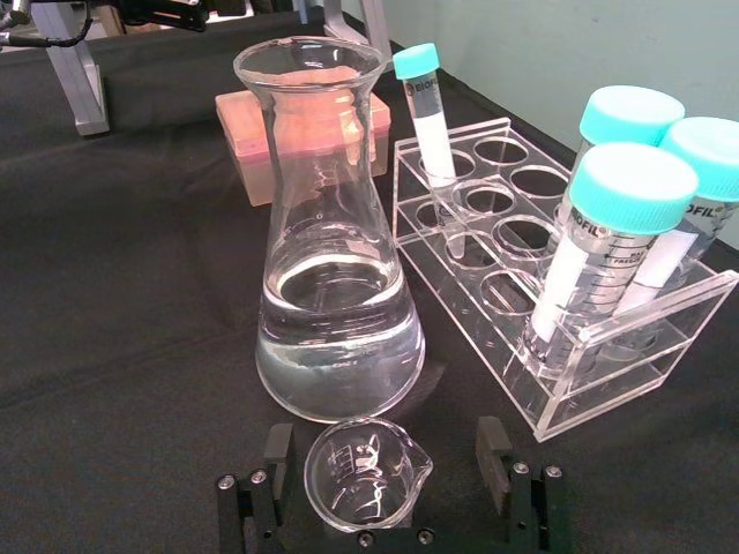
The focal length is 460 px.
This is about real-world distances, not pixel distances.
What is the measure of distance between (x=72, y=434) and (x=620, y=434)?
255 mm

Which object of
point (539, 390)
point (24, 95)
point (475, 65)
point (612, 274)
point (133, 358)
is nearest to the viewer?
point (612, 274)

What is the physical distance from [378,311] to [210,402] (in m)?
0.100

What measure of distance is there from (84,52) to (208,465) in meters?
0.468

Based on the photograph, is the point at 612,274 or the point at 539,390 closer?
the point at 612,274

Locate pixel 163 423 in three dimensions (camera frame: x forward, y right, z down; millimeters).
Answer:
(215, -97, 69)

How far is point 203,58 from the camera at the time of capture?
559 mm

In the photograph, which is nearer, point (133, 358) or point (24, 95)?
point (133, 358)

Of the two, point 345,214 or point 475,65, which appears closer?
point 345,214

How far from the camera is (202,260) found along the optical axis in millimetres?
297

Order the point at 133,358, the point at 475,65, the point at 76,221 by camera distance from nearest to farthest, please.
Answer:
the point at 133,358 → the point at 76,221 → the point at 475,65

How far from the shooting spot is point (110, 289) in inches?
11.00

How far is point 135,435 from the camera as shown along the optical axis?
0.692 ft

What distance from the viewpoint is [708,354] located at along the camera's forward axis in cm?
23.7

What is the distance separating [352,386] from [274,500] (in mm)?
77

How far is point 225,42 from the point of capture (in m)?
0.599

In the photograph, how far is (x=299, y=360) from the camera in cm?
18.8

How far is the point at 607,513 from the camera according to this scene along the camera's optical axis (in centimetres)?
18.4

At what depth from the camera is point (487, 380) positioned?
229mm

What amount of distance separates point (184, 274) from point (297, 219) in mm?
154

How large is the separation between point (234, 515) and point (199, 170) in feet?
1.034

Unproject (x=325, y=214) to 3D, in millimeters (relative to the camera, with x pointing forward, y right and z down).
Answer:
(162, -15, -23)

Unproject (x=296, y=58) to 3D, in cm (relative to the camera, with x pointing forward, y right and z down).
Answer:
(14.3, -2.3, -6.9)
